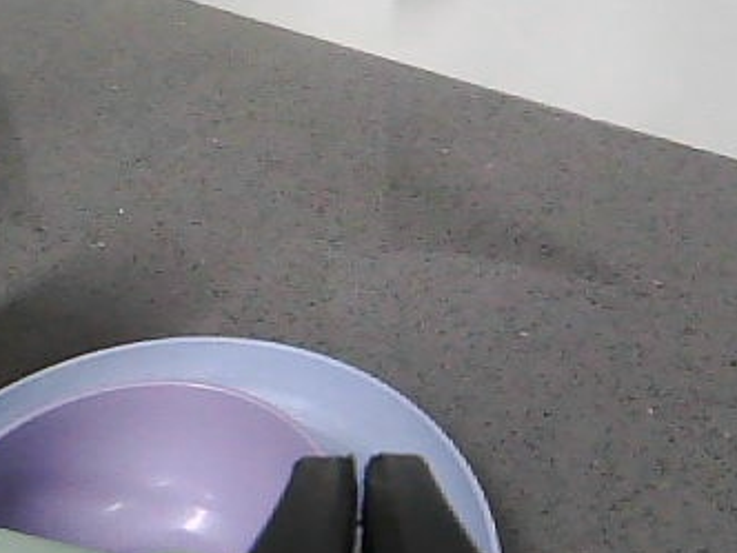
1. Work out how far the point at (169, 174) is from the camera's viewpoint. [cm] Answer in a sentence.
The point at (169, 174) has a depth from the camera of 63.5 cm.
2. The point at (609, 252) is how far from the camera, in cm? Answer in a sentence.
The point at (609, 252) sits 57.8 cm from the camera.
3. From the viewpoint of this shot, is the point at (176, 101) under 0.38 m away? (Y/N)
N
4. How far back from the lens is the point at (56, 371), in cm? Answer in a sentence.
The point at (56, 371) sits 45.2 cm from the camera.
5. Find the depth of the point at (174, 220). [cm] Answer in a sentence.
The range from the camera to the point at (174, 220) is 59.9 cm.
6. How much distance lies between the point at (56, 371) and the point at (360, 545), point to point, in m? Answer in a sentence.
The distance from the point at (56, 371) to the point at (360, 545) is 0.374 m.
